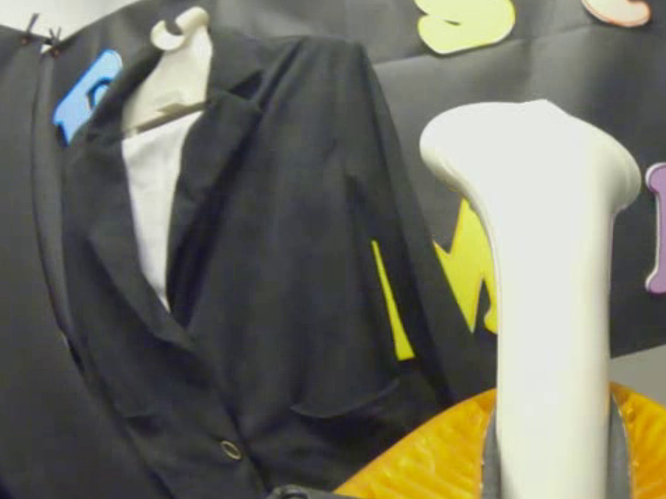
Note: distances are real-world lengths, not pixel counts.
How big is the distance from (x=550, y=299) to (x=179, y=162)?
14.56 inches

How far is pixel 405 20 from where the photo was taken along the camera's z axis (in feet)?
2.536

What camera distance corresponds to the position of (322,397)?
1.161ft

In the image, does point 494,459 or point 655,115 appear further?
point 655,115

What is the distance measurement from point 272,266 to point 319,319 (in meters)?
0.062

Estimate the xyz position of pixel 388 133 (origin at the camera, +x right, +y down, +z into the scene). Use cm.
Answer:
(4.8, -12.3, 41.3)

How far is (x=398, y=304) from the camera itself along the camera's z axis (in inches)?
15.11

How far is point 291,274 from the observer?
1.224ft

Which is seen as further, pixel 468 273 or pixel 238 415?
pixel 468 273

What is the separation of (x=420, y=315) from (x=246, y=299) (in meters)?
0.151

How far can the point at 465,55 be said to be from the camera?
742mm

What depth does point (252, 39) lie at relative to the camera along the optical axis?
0.427 m

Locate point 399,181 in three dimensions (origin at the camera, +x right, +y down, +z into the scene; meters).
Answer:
(0.059, -0.070, 0.401)

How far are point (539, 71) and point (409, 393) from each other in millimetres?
708

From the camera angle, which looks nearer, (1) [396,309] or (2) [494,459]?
(2) [494,459]

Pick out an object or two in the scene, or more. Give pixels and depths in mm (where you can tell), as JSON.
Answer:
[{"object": "white garment steamer", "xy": [543, 329], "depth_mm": 111}, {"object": "pale hanger", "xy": [171, 73]}]

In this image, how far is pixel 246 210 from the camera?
386mm

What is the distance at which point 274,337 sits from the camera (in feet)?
1.217
